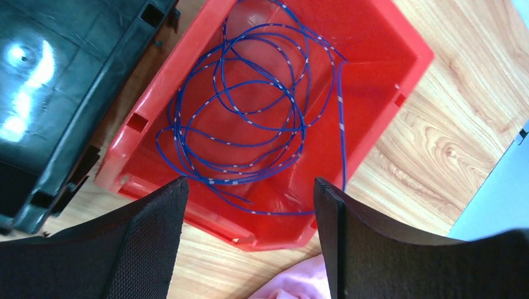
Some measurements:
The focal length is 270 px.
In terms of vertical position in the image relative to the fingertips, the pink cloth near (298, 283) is further down.
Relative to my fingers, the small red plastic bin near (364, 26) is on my right.
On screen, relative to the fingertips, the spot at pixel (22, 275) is lower.
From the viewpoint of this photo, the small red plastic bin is 160 mm away.
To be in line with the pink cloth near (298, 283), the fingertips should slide 40 mm right.
